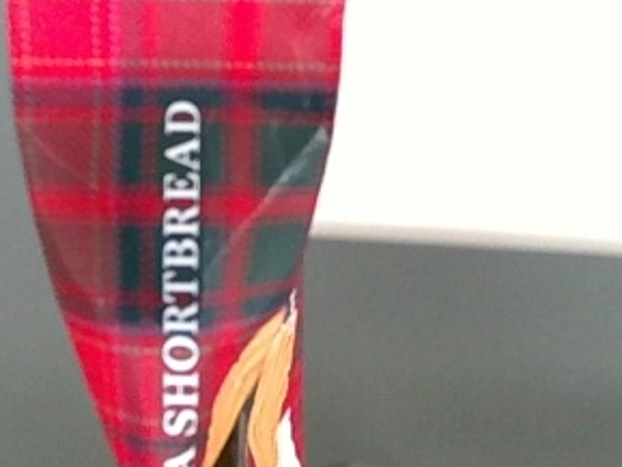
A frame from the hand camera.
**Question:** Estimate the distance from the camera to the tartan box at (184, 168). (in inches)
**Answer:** 3.7 inches

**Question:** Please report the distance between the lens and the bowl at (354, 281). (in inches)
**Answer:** I don't see any bowl in this image.

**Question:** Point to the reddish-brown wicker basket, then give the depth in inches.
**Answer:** I can't see the reddish-brown wicker basket here.

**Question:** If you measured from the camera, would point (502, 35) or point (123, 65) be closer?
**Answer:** point (123, 65)

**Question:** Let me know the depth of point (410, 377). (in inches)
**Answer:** 21.9 inches

